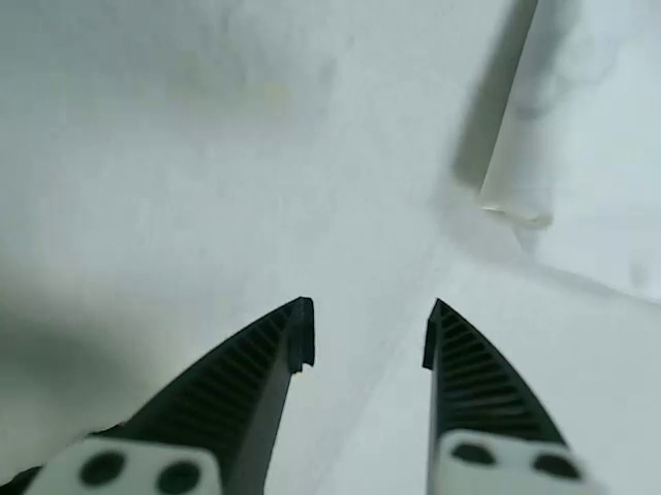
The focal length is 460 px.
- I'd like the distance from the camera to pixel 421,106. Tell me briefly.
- That's 19.1 cm.
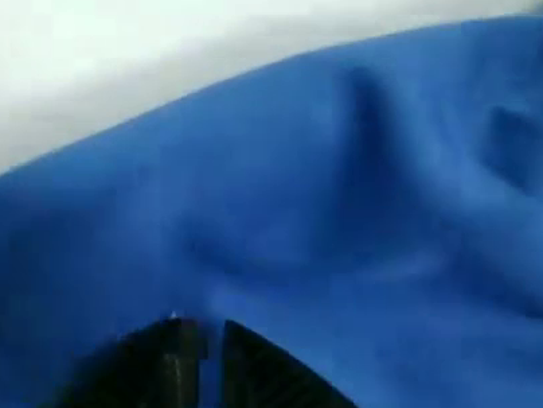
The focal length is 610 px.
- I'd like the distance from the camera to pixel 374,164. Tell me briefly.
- That's 12.4 cm.
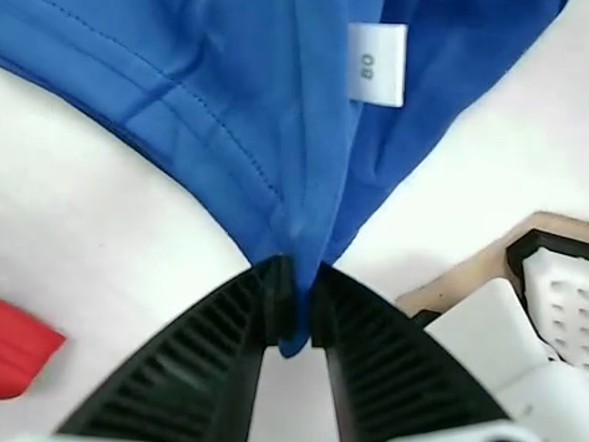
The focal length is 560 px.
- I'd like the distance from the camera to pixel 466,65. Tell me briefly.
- That's 17.8 cm.
